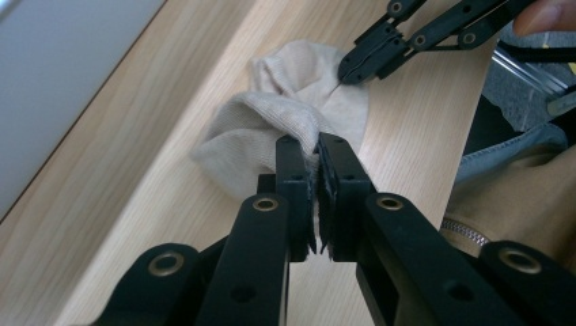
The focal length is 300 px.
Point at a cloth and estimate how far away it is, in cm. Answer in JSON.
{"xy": [296, 103], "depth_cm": 13.0}
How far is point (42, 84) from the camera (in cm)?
11.7
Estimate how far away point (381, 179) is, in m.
0.189
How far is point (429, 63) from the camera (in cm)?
21.6
